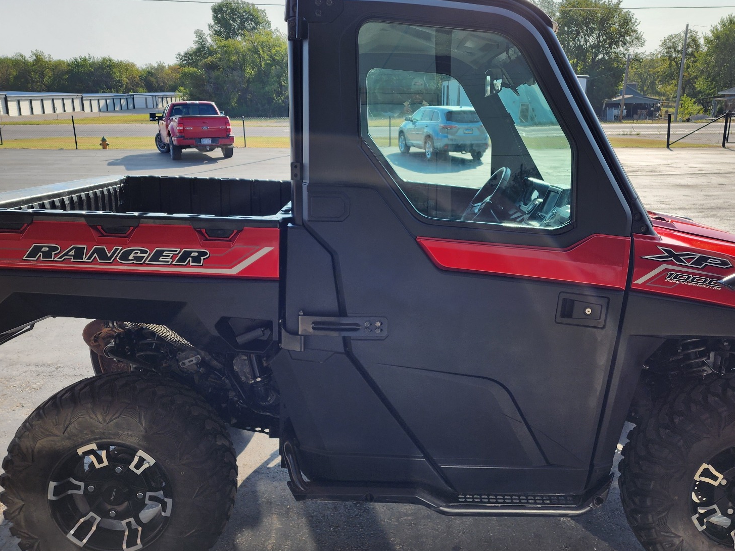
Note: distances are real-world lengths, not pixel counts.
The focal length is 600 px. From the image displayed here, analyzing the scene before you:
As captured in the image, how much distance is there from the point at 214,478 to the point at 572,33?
232 feet

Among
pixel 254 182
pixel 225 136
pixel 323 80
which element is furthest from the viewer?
pixel 225 136

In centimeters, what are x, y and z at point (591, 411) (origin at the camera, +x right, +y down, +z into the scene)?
(91, 55, 238)

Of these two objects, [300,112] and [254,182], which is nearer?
[300,112]

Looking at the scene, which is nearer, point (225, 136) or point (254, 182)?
point (254, 182)

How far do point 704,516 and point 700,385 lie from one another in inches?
21.9

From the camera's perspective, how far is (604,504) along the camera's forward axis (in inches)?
128

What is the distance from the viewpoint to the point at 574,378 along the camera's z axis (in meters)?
2.33

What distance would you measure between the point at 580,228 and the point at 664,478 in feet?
3.68

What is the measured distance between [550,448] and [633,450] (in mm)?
397

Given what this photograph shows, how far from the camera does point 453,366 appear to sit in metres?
2.35

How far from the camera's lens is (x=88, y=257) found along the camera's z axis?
2451 mm

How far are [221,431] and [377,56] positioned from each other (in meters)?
1.66

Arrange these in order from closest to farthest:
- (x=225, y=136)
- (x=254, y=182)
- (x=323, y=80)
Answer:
(x=323, y=80), (x=254, y=182), (x=225, y=136)

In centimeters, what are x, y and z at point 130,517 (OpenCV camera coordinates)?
(-99, 101, 257)

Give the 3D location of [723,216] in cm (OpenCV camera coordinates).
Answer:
(642, -106, 1044)

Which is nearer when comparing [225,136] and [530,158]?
[530,158]

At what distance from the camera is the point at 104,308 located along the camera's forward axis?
2.54m

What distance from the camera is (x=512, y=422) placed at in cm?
240

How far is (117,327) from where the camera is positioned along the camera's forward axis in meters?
3.59

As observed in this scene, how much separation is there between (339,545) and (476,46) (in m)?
2.35

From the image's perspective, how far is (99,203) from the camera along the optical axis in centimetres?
361

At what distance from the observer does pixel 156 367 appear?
2875 mm
